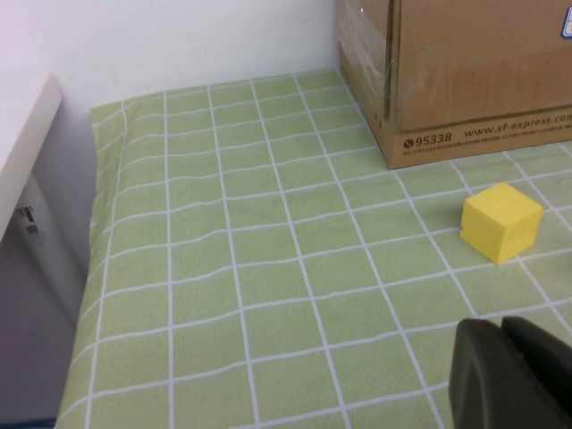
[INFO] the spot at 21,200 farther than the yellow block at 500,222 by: 25.0cm
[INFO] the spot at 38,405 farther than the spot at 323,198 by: 53.2cm
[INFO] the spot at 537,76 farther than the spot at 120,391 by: 9.4cm
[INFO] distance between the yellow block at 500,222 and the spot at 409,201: 9.0cm
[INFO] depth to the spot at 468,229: 38.7cm
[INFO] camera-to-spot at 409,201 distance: 43.6cm
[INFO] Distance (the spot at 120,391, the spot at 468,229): 25.7cm
